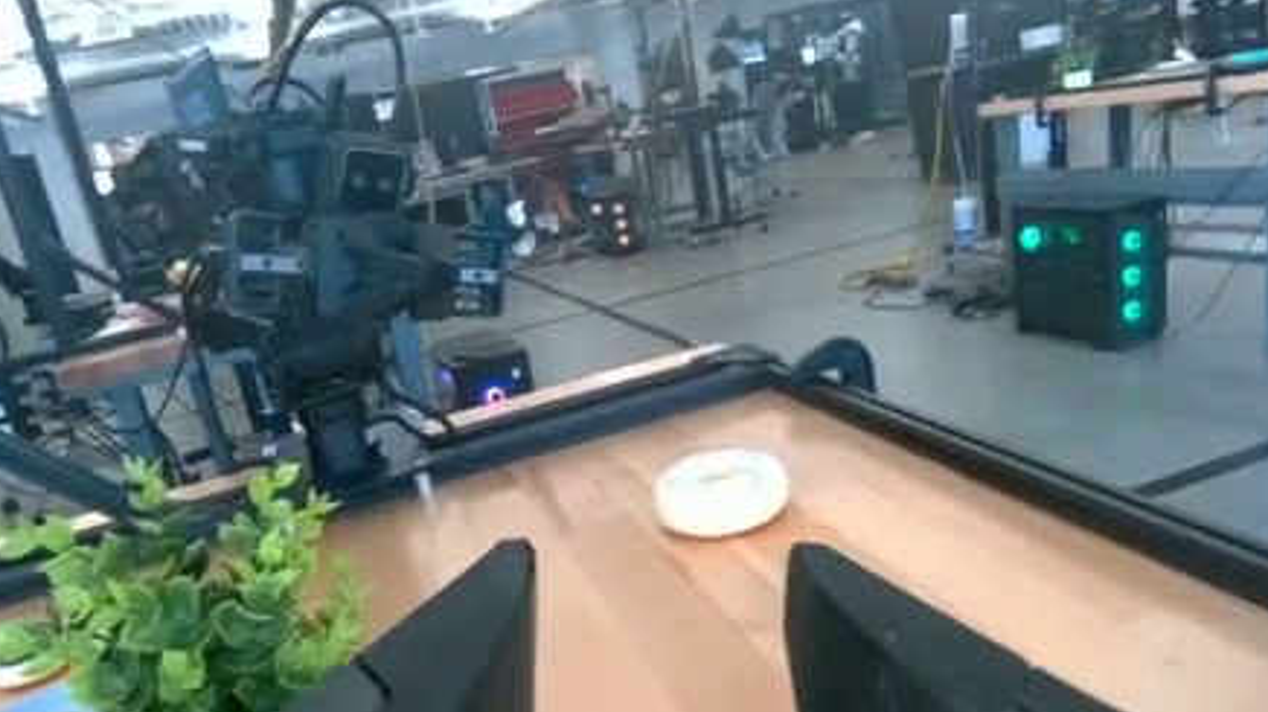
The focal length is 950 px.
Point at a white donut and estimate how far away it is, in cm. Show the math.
Location: (725, 489)
Edge pixels: (656, 504), (788, 482)
Span in the image = sqrt((788 - 656)**2 + (504 - 482)**2) = 134 px
Physical span ~ 8.1 cm
Distance from the camera = focal length * physical span / span in the image = 950 * 8.1 / 134 = 57.4 cm
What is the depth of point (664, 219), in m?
4.951
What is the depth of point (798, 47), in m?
4.790
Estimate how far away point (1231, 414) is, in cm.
272.8
